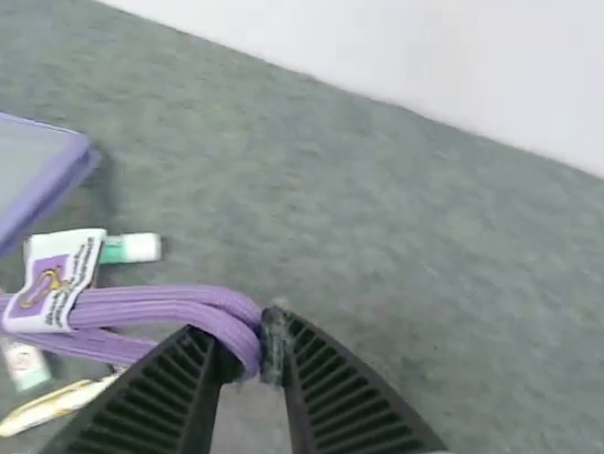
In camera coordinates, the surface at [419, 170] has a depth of 19 inches.
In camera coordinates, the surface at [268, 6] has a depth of 18 inches.
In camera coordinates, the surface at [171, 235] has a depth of 15 inches.
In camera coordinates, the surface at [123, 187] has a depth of 15 inches.
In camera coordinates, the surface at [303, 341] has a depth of 5 inches.
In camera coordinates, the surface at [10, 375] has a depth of 12 inches.
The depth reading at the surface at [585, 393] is 16 inches.
